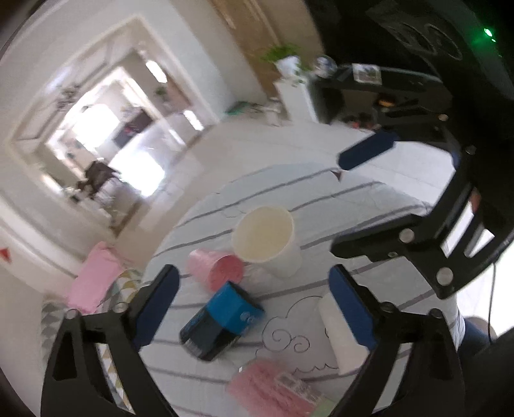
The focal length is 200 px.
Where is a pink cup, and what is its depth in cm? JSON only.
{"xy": [213, 268], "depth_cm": 24.9}
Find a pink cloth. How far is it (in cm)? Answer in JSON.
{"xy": [102, 267], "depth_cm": 95.0}
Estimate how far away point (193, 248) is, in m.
0.360
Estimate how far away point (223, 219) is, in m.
0.369
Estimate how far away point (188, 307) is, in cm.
28.9
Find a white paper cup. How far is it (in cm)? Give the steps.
Position in the image: (263, 238)
Endpoints: (234, 250), (295, 237)
Apparent span = sqrt((295 - 234)^2 + (250 - 237)^2) = 62 px
Real span ≈ 6.7 cm
Depth = focal length * real span / apparent span = 200 * 6.7 / 62 = 21.6 cm
